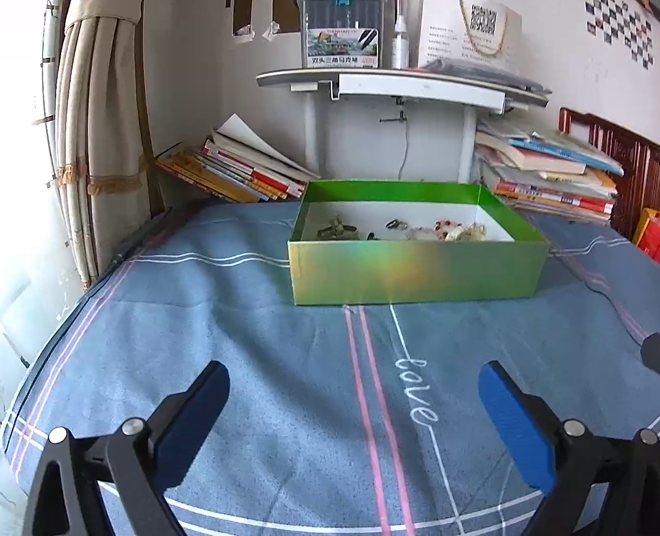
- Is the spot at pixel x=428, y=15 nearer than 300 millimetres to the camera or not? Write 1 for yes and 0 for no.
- 0
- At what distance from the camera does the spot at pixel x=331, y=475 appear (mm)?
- ~165 millimetres
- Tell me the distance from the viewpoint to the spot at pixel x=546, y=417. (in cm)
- ~6.4 centimetres
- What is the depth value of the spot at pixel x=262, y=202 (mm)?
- ~573 millimetres
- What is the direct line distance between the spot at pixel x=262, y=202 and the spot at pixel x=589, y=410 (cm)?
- ~58.6 centimetres
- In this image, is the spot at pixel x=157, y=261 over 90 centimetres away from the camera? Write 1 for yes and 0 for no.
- 0
